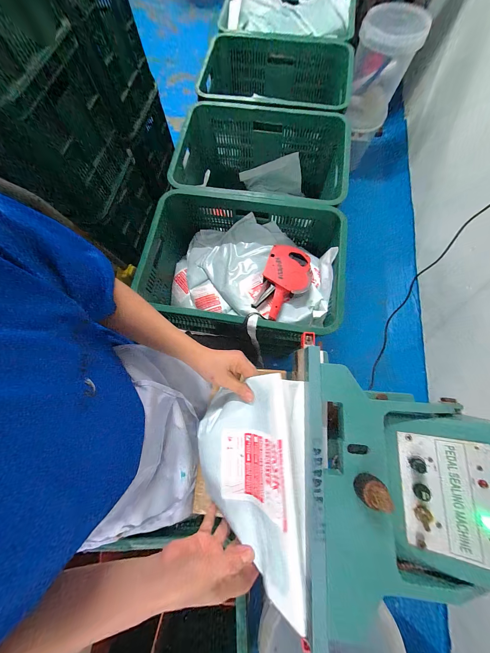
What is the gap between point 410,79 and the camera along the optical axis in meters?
1.255

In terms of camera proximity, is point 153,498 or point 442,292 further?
point 442,292

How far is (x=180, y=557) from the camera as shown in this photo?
26.4 cm

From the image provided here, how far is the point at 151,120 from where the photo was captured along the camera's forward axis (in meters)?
0.892

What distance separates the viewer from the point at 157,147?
0.968 m

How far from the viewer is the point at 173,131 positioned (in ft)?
4.844

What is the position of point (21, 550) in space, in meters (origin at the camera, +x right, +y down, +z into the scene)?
(-0.268, 0.269, 0.254)

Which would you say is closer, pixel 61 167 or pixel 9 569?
pixel 9 569

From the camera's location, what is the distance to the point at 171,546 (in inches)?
11.03

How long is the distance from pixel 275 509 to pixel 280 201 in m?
0.662

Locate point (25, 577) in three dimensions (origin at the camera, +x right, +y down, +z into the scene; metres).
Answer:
(-0.251, 0.288, 0.243)

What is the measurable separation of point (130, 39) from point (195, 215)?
2.075 feet

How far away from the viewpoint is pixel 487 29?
887 mm

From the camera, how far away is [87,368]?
329mm

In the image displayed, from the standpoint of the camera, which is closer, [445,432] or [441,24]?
[445,432]

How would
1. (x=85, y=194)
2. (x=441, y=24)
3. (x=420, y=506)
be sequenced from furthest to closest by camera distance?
(x=441, y=24) → (x=85, y=194) → (x=420, y=506)

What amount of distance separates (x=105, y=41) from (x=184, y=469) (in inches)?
45.46

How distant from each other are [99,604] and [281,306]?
577 millimetres

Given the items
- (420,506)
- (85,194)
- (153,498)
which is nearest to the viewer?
(420,506)

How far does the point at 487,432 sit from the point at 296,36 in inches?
49.33

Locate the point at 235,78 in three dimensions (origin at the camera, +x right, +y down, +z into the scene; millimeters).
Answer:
(-40, -1032, 881)

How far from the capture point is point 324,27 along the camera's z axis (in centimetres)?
91.7

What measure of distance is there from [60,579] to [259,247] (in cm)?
73.8
